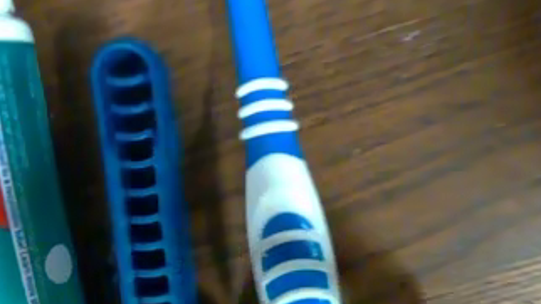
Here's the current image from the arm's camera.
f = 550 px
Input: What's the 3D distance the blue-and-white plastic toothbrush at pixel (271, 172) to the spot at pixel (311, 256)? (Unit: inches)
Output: 0.6 inches
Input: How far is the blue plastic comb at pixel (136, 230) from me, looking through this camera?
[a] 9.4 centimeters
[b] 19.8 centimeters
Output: a
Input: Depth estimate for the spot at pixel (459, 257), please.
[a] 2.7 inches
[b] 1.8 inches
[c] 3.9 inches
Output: c
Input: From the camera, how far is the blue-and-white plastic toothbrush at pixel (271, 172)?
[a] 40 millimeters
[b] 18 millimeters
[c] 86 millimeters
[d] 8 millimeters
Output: c
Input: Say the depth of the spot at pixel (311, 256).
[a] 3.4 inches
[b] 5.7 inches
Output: a
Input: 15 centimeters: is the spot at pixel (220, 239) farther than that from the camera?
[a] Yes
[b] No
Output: b
